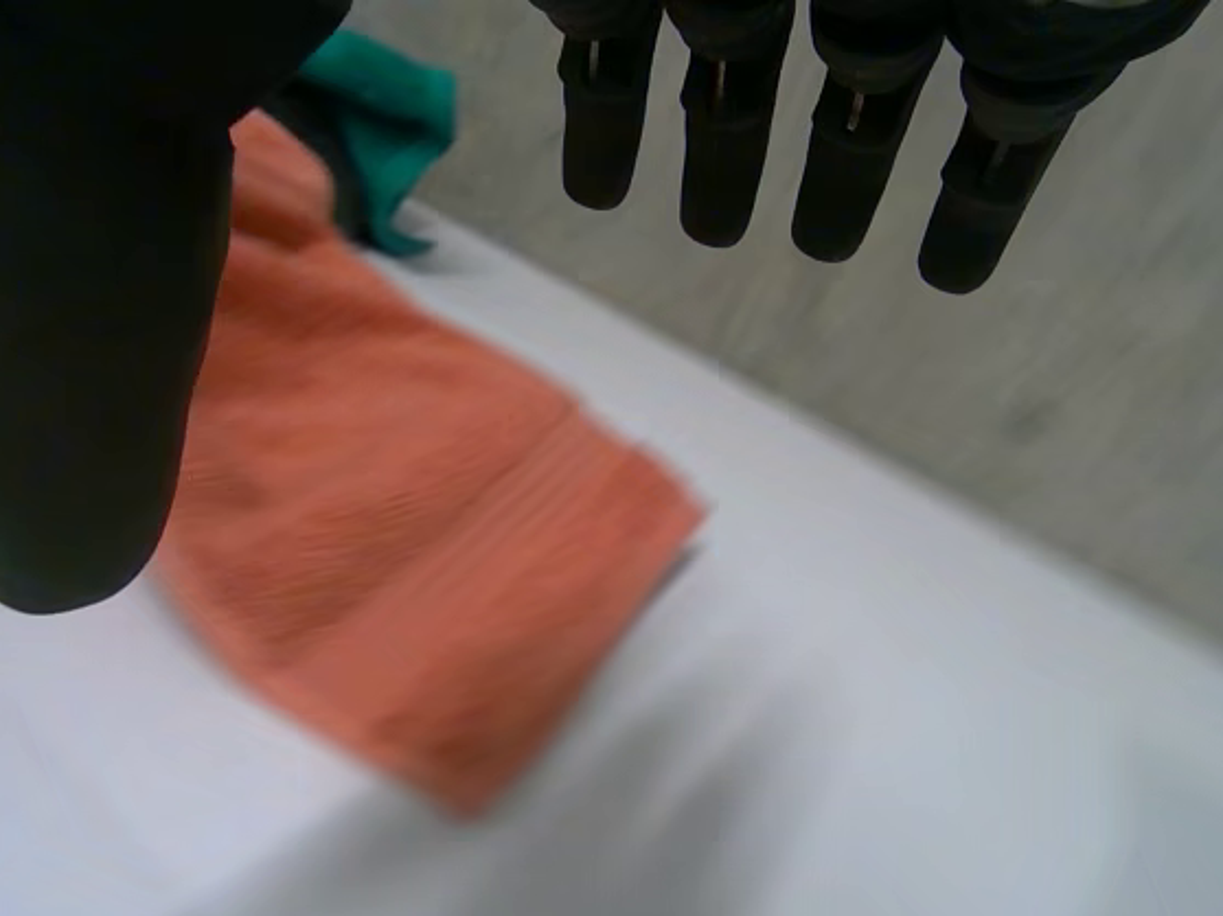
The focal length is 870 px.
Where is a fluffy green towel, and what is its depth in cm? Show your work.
Pixel: (395, 104)
Edge pixels: (350, 154), (454, 109)
Apparent size = sqrt((454 - 350)^2 + (154 - 109)^2) = 113 px
Physical size: about 7.1 cm
Distance from the camera = focal length * physical size / apparent size = 870 * 7.1 / 113 = 54.7 cm
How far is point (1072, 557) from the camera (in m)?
0.56
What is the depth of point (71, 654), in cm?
22.2
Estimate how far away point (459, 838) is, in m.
0.21
